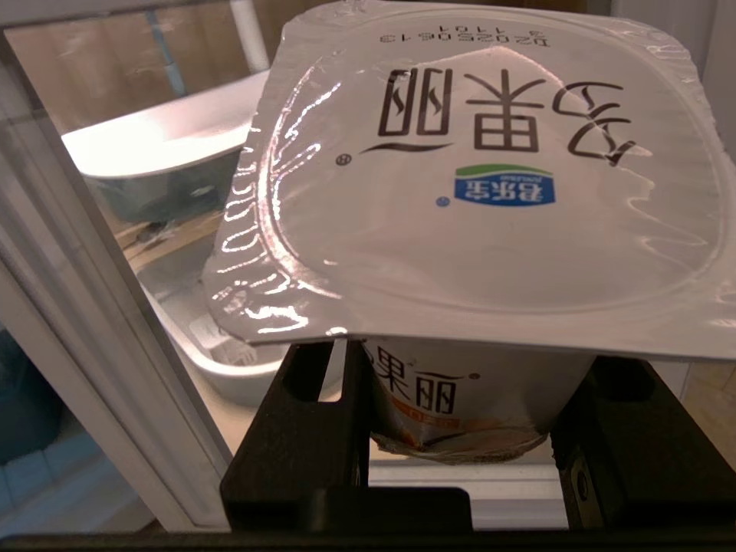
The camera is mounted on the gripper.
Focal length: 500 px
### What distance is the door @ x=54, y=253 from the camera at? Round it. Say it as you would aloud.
Twenty-six centimetres.

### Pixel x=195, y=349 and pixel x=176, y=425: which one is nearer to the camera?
Pixel x=176, y=425.

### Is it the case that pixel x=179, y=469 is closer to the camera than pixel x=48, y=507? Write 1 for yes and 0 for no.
1

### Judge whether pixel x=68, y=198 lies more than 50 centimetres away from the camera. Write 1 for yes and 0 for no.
0

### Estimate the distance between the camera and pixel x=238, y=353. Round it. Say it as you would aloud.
Fifty-eight centimetres.

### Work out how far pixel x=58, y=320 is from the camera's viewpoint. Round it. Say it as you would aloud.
Twenty-eight centimetres.

